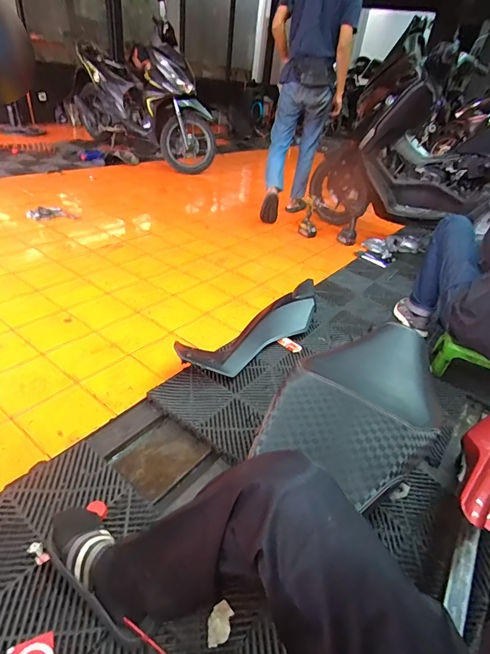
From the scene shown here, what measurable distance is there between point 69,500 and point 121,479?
12.0cm

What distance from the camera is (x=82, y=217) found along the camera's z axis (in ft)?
7.896

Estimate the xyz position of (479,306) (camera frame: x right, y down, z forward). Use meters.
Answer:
(0.763, -0.068, 1.213)

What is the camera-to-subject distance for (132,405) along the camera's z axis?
1.124m

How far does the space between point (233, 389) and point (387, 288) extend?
46.12 inches

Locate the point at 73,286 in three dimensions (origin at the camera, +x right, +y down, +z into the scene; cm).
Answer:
(-75.2, -17.6, 166.4)

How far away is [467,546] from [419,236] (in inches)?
80.79

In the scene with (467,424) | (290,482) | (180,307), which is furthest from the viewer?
(180,307)

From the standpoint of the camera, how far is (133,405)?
3.701 ft

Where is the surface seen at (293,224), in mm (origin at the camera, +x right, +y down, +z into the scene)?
(341, -711, 2623)

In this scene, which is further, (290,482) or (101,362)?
(101,362)

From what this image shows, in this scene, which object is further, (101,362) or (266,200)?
(266,200)

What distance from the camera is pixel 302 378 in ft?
2.528

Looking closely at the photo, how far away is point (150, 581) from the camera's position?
2.012 ft

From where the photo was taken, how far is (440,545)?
894 mm

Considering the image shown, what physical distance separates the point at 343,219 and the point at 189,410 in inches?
75.59

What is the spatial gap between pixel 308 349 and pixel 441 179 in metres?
1.614

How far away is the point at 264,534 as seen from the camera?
1.314 feet

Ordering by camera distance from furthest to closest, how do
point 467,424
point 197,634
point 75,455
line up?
point 467,424 > point 75,455 > point 197,634

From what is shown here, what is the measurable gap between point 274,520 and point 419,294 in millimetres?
1455

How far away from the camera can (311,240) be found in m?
2.527

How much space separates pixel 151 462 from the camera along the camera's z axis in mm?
989

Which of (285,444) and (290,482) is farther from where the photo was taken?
(285,444)
